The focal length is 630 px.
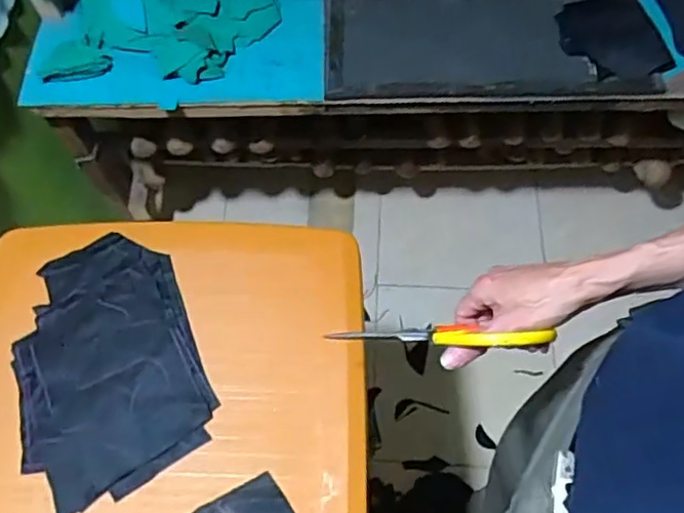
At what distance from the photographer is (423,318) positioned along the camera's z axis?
1530 millimetres

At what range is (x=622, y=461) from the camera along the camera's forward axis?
388mm

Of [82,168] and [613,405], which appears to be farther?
[82,168]

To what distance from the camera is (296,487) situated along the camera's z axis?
2.178ft

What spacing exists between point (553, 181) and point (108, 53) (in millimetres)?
1157

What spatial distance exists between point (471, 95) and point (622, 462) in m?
0.74

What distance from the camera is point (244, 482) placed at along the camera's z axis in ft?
2.19

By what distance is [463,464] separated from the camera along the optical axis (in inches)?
54.63

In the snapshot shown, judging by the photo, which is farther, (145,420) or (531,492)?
(145,420)

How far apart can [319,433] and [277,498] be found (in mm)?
77

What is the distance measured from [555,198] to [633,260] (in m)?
1.22

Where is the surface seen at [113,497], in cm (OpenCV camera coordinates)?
(-23.9, 24.9, 66.8)

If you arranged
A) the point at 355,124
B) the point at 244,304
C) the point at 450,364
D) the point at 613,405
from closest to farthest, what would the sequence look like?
the point at 613,405, the point at 450,364, the point at 244,304, the point at 355,124

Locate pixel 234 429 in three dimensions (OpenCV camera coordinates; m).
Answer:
(-0.118, 0.186, 0.694)

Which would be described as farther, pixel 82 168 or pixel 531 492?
pixel 82 168

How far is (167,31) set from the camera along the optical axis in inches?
41.77

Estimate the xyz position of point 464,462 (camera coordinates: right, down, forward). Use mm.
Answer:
(263, 442, 1390)

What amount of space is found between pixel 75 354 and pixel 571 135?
0.98m

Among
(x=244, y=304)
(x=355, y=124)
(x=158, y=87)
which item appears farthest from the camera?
(x=355, y=124)

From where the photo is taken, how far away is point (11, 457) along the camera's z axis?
69.2cm

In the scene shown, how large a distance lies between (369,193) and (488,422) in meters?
0.64

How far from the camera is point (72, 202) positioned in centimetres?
123.2

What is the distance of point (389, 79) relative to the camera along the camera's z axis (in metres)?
1.04
